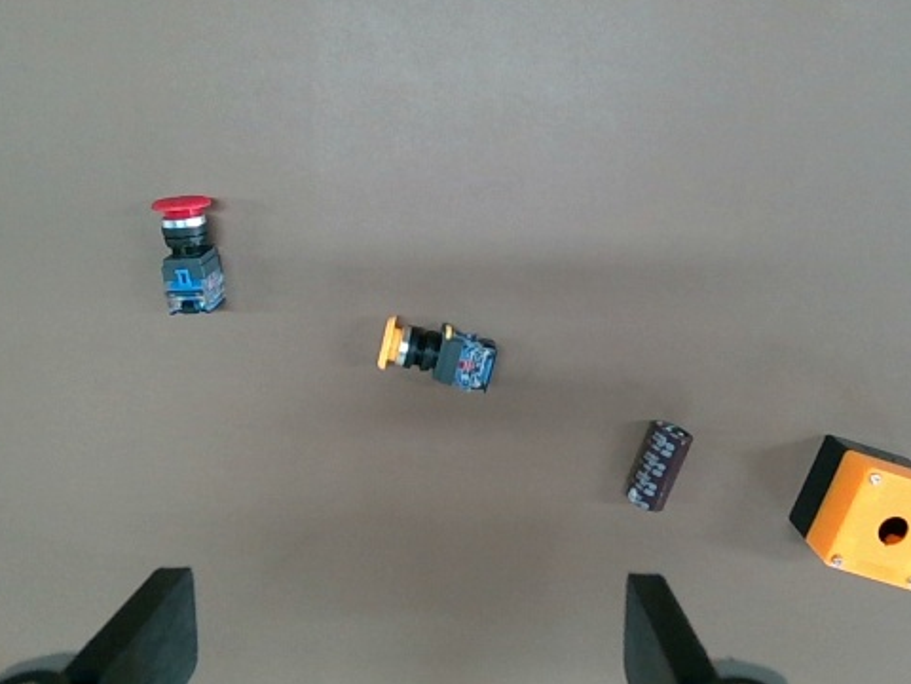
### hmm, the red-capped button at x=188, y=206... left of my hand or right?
left

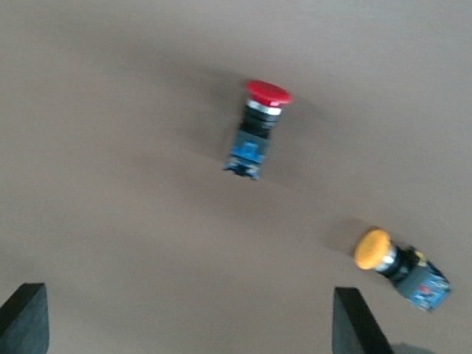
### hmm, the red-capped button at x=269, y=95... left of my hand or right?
right

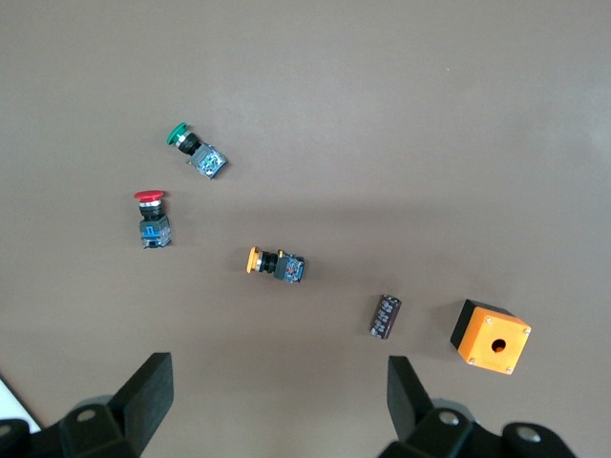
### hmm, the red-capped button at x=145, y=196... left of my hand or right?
left

